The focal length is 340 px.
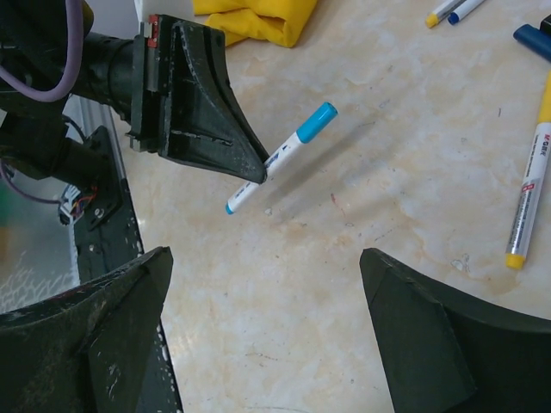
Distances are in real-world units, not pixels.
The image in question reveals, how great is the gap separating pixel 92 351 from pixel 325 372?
20.6 cm

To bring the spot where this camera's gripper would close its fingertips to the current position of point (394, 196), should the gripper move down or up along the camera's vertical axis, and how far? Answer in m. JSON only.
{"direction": "up", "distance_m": 0.030}

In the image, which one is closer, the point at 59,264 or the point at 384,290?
the point at 384,290

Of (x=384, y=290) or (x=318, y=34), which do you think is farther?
(x=318, y=34)

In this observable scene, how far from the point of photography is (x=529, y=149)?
0.756ft

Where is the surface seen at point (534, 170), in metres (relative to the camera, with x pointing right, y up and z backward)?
(0.167, 0.025, -0.216)

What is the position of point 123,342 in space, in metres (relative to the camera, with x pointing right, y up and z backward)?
(-0.046, -0.041, -0.102)

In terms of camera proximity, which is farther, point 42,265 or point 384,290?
point 42,265

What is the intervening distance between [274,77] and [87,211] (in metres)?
0.338

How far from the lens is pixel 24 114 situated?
0.314 m

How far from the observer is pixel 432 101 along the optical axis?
0.280m

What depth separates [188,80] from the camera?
245 millimetres

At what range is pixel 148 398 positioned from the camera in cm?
32.7

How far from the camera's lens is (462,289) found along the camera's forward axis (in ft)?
0.731

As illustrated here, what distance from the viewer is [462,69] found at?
0.276 m

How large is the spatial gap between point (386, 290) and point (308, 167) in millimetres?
217

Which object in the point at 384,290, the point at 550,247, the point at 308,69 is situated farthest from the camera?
the point at 308,69

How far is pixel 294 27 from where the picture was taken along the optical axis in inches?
14.79

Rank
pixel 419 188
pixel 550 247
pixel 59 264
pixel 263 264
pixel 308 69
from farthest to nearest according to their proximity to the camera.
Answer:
pixel 59 264, pixel 308 69, pixel 263 264, pixel 419 188, pixel 550 247

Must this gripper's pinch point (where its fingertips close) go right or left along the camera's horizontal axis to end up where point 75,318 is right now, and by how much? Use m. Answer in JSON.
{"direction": "left", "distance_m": 0.043}

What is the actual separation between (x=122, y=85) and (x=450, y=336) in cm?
26.7

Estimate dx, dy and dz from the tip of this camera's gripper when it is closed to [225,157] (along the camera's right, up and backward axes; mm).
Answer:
(-35, 60, -109)

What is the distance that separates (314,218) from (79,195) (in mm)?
410

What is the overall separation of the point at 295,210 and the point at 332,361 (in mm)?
132

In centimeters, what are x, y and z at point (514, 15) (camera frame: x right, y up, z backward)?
(19.2, 15.6, -26.9)

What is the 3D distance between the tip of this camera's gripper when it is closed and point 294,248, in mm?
156

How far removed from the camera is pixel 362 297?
0.256 meters
